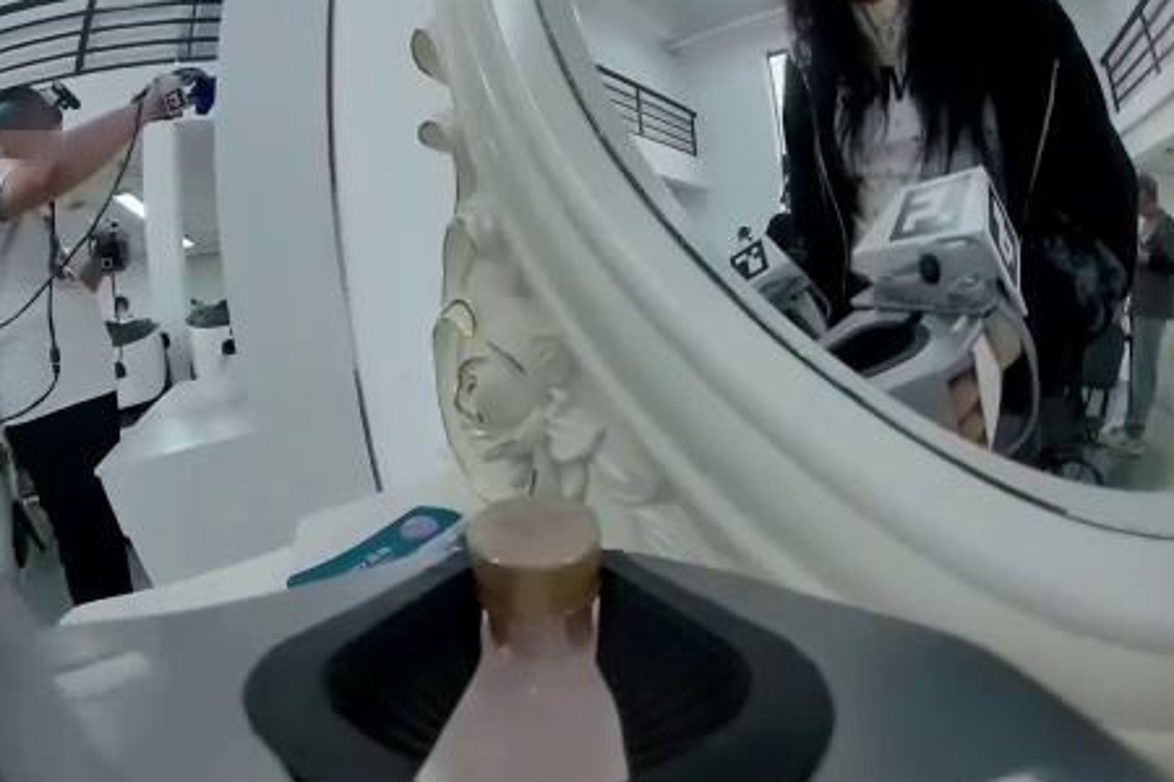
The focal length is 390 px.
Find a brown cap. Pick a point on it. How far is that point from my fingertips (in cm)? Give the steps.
Where the fingertips would meet: at (516, 541), depth ≈ 10.7 cm
Brown cap: at (536, 548), depth ≈ 7.7 cm
Ahead = object depth − fingertip depth = 7.7 − 10.7 = -3.0 cm
Right of the fingertips ≈ 0.6 cm
Down from the fingertips ≈ -1.3 cm
Total distance = √(ahead² + right² + down²) = √((-3.0)² + 0.6² + (-1.3)²) = 3.3 cm
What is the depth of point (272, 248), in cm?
70.5
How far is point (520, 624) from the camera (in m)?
0.077
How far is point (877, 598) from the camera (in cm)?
7.2
